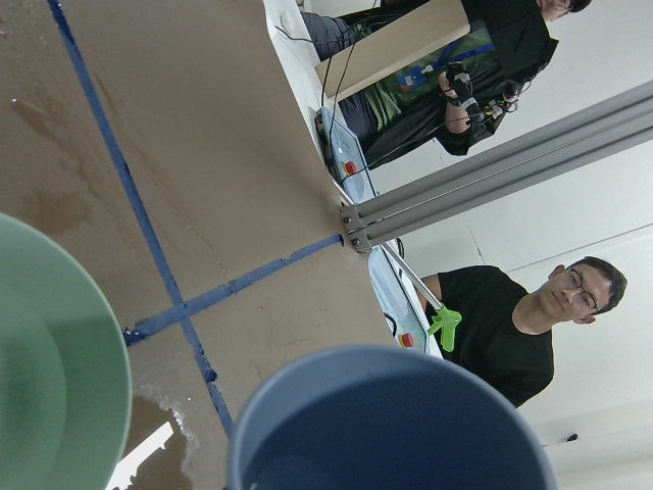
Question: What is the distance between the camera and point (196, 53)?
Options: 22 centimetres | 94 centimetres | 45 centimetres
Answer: 45 centimetres

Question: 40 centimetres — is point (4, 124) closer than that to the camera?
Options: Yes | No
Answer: Yes

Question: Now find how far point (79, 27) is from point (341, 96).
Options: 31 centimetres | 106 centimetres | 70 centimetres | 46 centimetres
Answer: 106 centimetres

